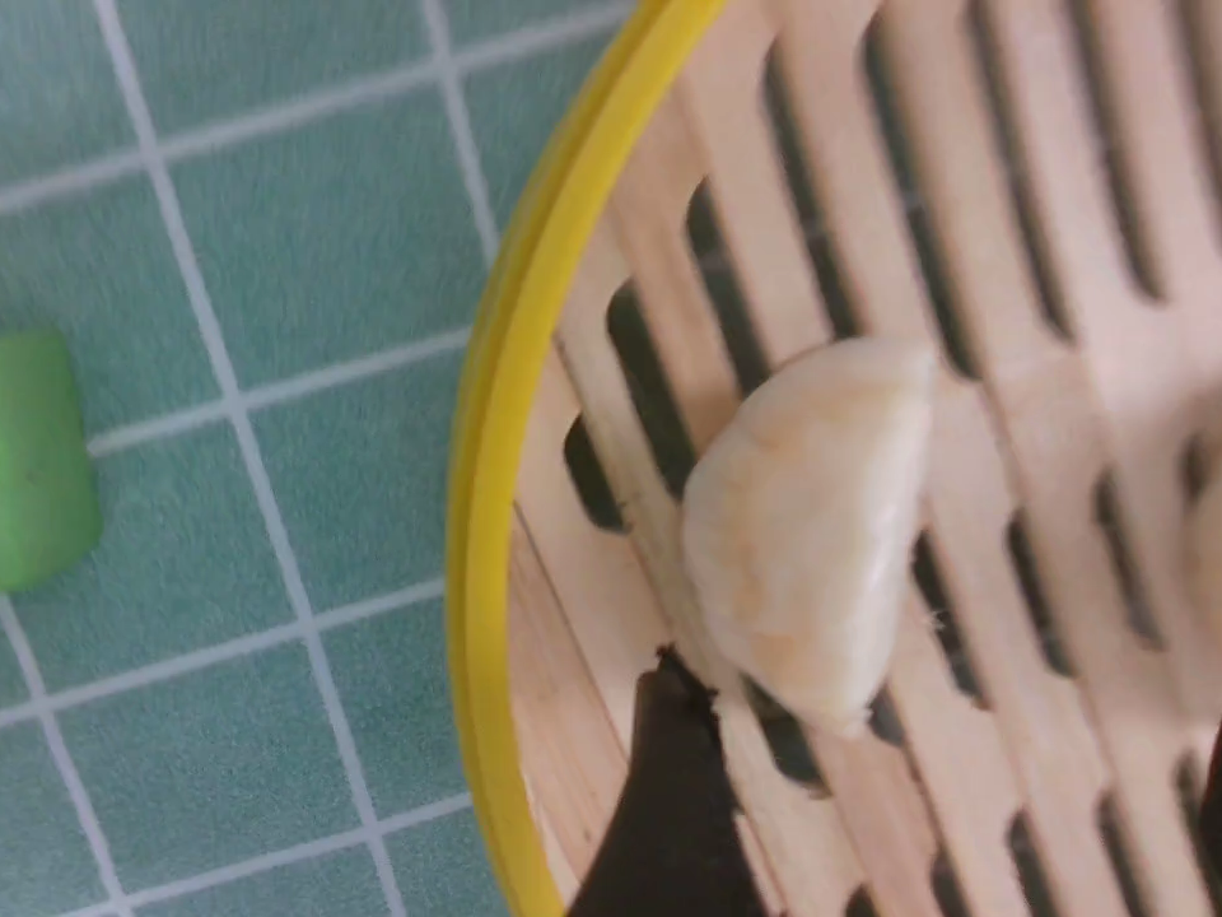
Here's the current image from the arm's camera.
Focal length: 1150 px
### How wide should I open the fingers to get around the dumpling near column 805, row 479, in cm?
about 3.2 cm

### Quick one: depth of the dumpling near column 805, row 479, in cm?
about 15.3 cm

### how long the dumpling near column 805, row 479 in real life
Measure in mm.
about 50 mm

